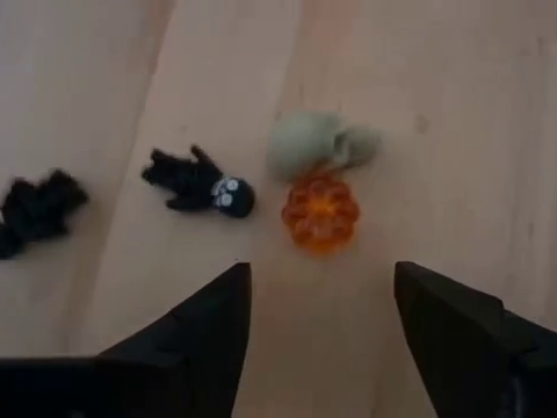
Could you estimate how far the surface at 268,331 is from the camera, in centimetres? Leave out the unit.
12.1
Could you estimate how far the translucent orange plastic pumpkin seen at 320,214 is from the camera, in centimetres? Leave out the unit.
11.5
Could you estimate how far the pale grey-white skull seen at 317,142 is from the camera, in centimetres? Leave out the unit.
11.2
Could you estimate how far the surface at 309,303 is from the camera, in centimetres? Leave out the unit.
12.2
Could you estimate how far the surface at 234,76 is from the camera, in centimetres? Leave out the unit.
14.1
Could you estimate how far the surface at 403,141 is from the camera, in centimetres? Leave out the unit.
13.2
